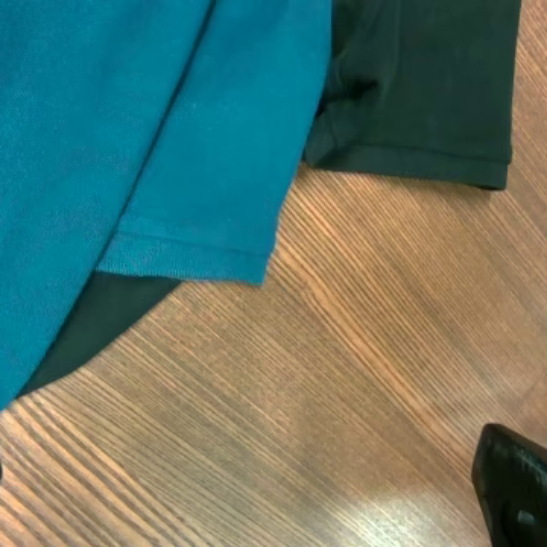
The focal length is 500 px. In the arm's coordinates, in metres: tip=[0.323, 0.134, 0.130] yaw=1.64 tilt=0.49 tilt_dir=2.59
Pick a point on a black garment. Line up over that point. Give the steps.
Black garment: at (414, 111)
Where the gripper would land: (147, 328)
Offset right in the picture ~ 0.134 m
Offset up in the picture ~ 0.109 m
Picture right, in the arm's axes = (cos(yaw), sin(yaw)) = (cos(1.64), sin(1.64)) = (-0.069, 0.998)
Picture up, in the arm's axes = (-sin(yaw), cos(yaw)) = (-0.998, -0.069)
Move = offset right * picture right + offset up * picture up = 0.134 * (-0.069, 0.998) + 0.109 * (-0.998, -0.069) = (-0.118, 0.126) m
New position = tip + move = (0.323, 0.134) + (-0.118, 0.126) = (0.205, 0.260) m
Length of the move = sqrt((-0.118)**2 + 0.126**2) = 0.173 m
Lined up to begin with (within 0.02 m)? 0.173 >= 0.02, so no
